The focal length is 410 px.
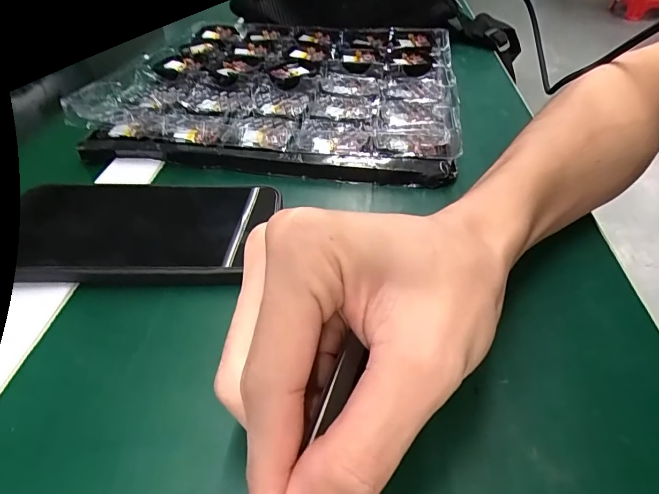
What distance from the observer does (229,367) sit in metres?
0.134

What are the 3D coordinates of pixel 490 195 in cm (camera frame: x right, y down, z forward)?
(7.3, -2.4, 18.7)

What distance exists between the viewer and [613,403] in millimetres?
176

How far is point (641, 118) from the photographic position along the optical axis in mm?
258

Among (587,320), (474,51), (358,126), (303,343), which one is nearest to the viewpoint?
(303,343)

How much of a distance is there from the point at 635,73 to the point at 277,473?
0.331 meters

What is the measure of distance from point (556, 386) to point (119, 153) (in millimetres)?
323

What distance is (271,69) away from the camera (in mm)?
397

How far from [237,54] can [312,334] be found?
0.382m

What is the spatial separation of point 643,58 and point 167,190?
33.7 centimetres

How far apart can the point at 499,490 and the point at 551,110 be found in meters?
0.227

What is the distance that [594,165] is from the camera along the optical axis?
9.23 inches

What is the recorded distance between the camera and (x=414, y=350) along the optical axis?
122 millimetres

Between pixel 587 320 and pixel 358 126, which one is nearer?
pixel 587 320

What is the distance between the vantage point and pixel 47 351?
193 mm

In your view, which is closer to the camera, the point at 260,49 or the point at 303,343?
the point at 303,343

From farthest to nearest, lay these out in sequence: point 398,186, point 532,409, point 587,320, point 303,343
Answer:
point 398,186
point 587,320
point 532,409
point 303,343

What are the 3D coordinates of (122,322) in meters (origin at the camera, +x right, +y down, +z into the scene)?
(-0.103, 0.038, 0.205)

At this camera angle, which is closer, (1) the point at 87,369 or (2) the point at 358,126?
(1) the point at 87,369

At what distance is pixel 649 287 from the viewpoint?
116.2 centimetres

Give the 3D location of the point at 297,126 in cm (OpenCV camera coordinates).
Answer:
(-2.6, -9.5, 32.6)

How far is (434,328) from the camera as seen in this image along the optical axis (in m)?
0.127

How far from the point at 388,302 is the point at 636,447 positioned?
0.120m
